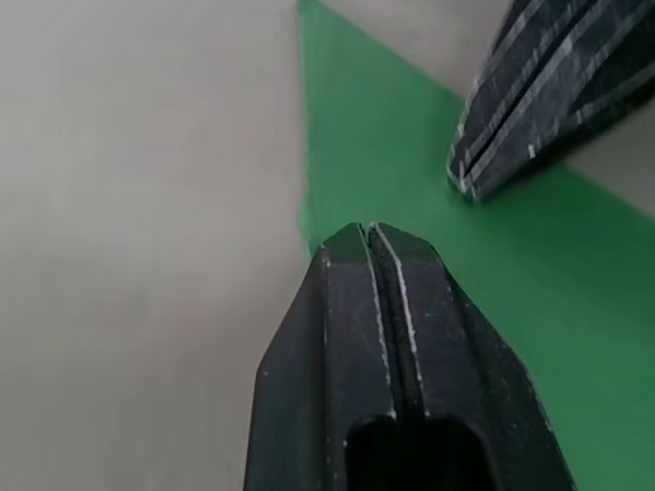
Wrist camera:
The surface at (x=193, y=273) sits 115 mm from the camera.
From where the picture was taken, the surface at (x=295, y=323) is about 70 mm away.
Looking at the surface at (x=315, y=59) and the surface at (x=253, y=268), the camera sits closer to the surface at (x=253, y=268).
The estimated depth of the surface at (x=196, y=472) from the camera is 98 mm.
